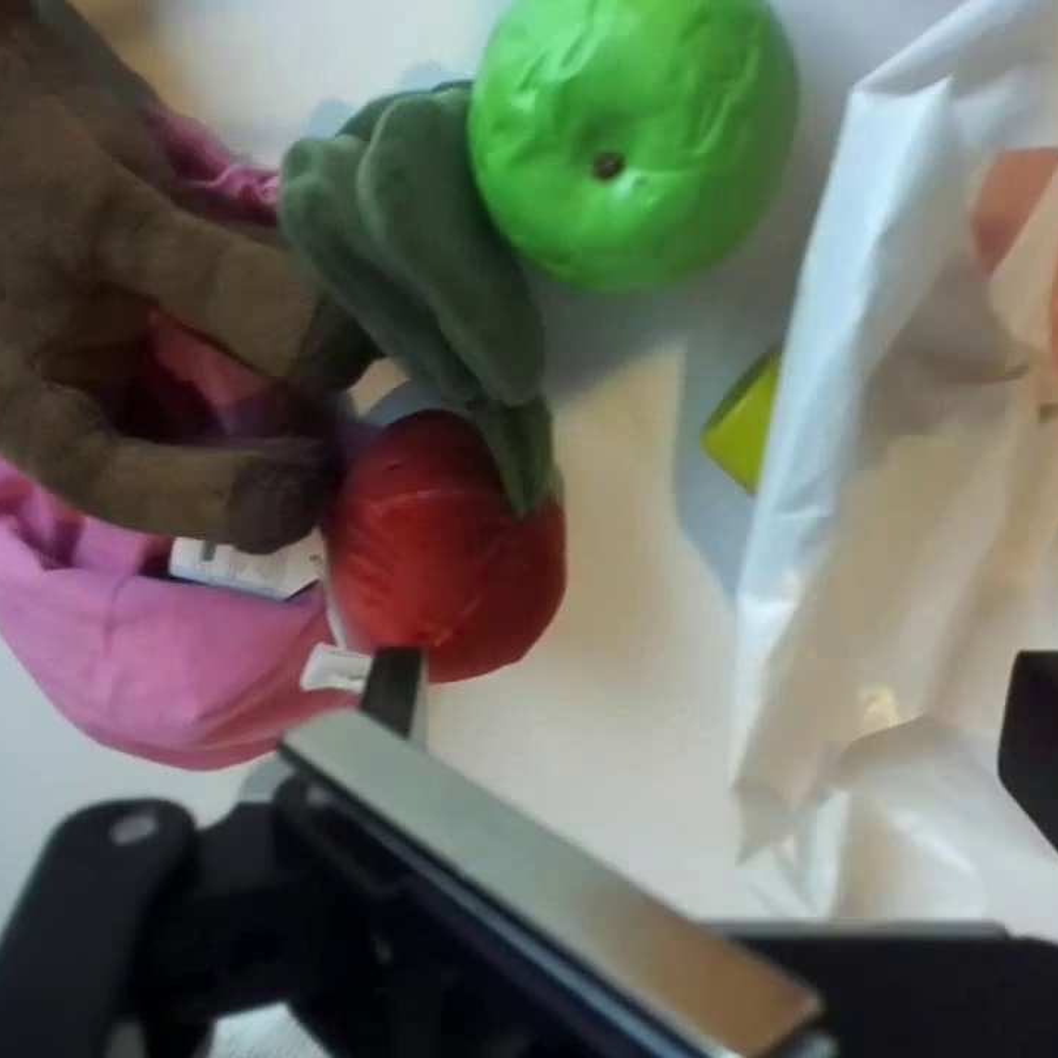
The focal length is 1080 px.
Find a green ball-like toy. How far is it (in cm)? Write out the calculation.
Pixel: (632, 115)
Endpoints: (469, 144), (789, 144)
Span in the image = 789 − 469 = 320 px
True span ≈ 7.4 cm
Distance = focal length × true span ÷ span in the image = 1080 × 7.4 ÷ 320 = 25.0 cm
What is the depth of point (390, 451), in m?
0.315
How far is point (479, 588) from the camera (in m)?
0.312
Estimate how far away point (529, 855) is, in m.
0.092
